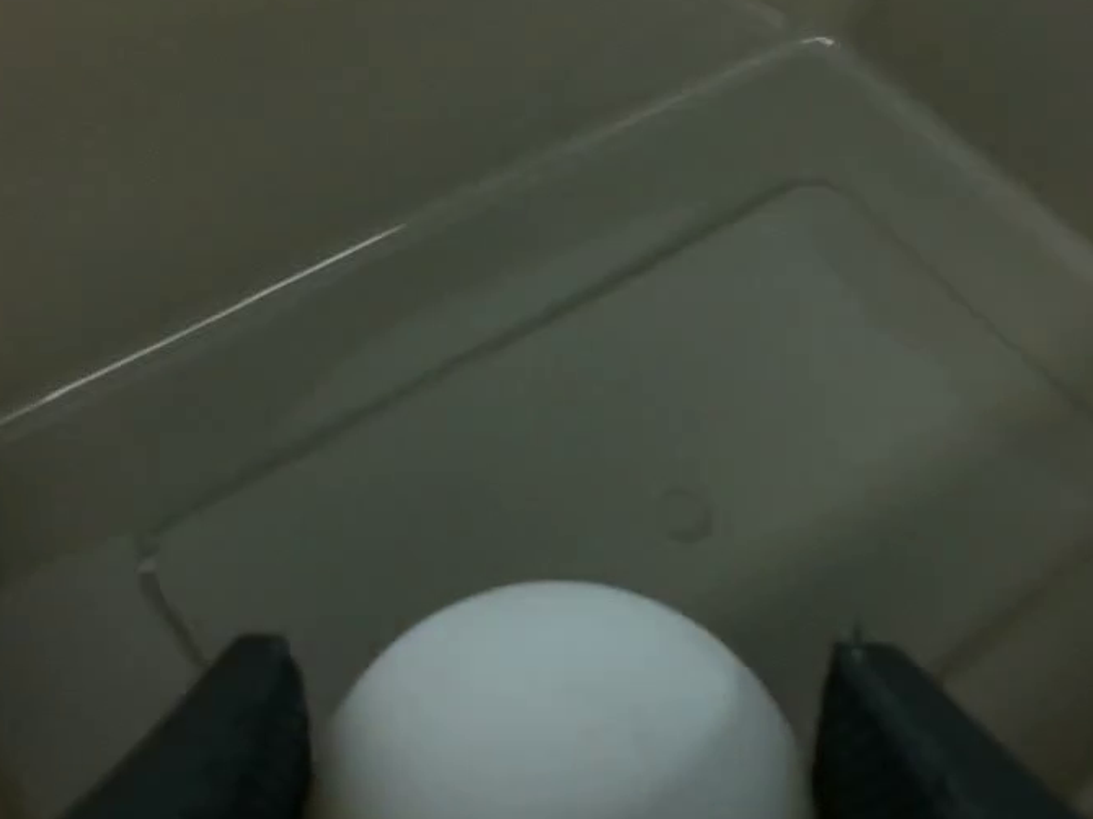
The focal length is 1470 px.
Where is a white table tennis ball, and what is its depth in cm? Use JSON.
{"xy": [558, 801], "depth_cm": 10.1}
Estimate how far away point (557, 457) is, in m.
0.29
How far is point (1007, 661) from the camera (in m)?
0.28
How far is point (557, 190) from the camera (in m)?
0.33
